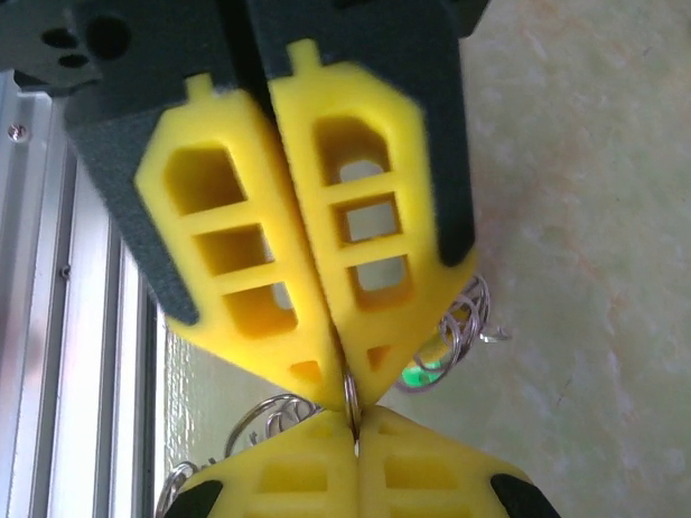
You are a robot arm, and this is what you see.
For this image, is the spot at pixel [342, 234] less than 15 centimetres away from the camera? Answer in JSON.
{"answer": true}
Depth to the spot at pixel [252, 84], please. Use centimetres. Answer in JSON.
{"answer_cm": 6.4}
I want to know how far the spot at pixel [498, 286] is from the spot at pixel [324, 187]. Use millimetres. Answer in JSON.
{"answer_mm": 223}
